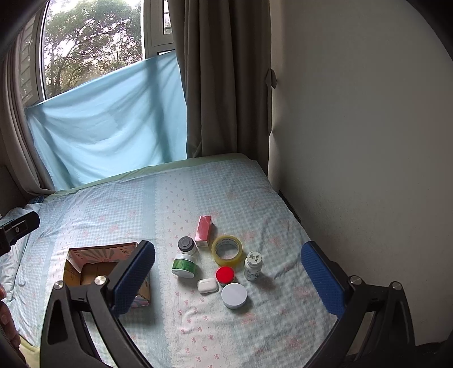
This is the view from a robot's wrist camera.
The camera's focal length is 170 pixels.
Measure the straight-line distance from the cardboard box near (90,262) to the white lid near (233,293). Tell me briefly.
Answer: roughly 0.531 meters
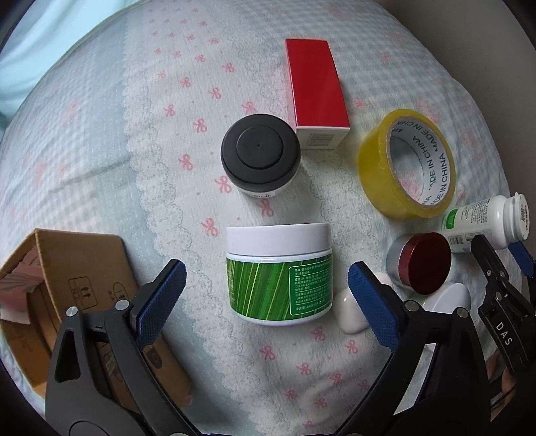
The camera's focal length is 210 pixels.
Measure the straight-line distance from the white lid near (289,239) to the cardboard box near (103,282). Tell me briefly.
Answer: roughly 0.139 meters
